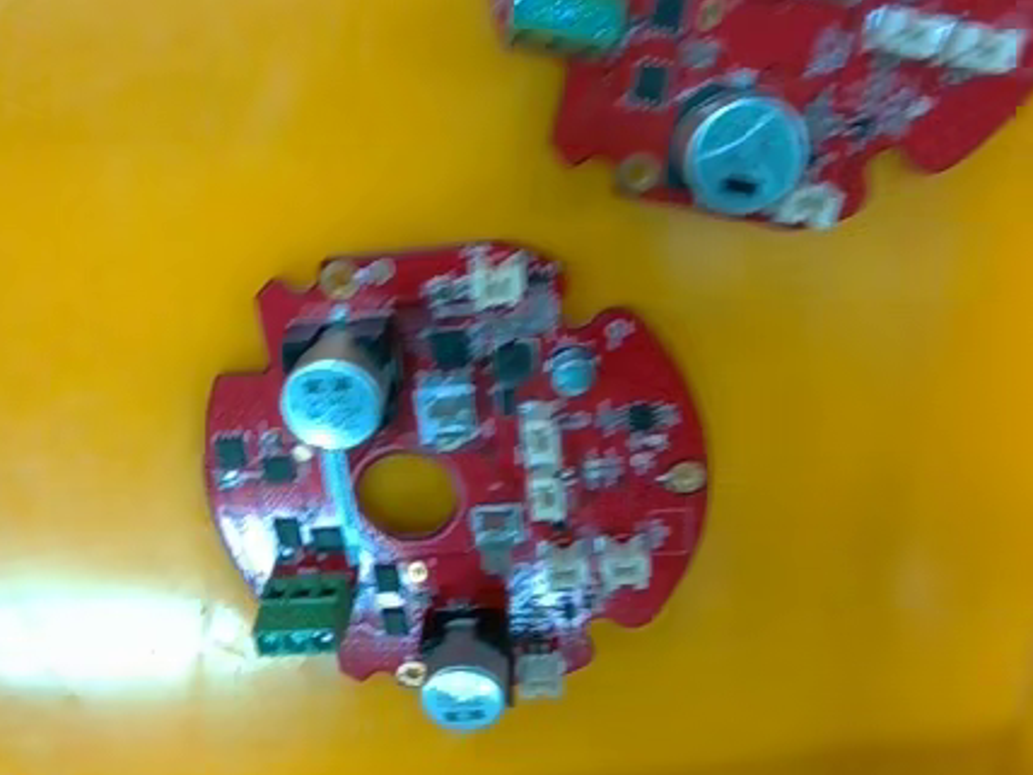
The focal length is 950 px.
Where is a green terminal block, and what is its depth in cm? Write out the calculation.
Location: (541, 6)
Edge pixels: (512, 1), (625, 26)
Span in the image = √((625 − 512)² + (26 − 1)²) = 116 px
Physical span ≈ 1.6 cm
Depth = focal length × physical span / span in the image = 950 × 1.6 / 116 = 13.1 cm
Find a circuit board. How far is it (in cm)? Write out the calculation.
Location: (570, 479)
Edge pixels: (214, 512), (706, 462)
Span in the image = √((706 − 214)² + (512 − 462)²) = 495 px
Physical span ≈ 9.1 cm
Depth = focal length × physical span / span in the image = 950 × 9.1 / 495 = 17.5 cm
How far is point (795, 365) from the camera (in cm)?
17.7
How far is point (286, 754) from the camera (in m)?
0.209
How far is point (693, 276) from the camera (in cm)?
16.7
